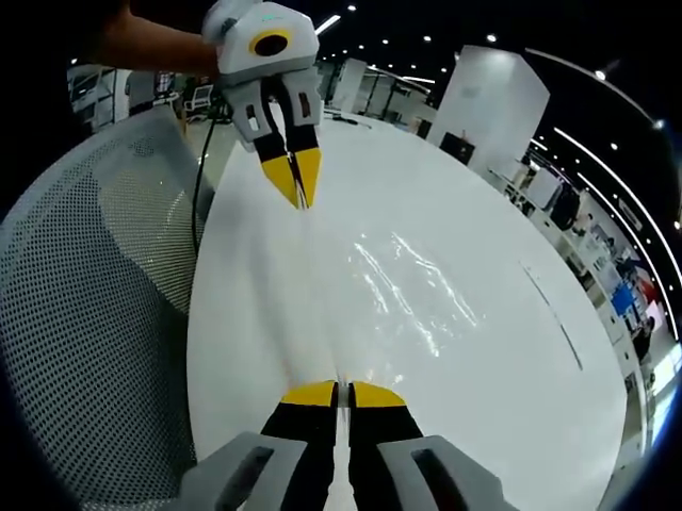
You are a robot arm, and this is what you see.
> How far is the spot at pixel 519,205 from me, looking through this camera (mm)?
It's roughly 2749 millimeters from the lens.
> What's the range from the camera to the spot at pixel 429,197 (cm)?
About 47.0 centimeters.
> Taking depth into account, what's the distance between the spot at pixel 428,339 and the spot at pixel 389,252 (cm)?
Approximately 12.2 centimeters.
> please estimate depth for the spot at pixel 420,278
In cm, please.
Around 26.3 centimeters.
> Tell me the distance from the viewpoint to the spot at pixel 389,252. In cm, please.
Somewhere near 28.3 centimeters.
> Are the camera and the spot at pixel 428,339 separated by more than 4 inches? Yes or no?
yes
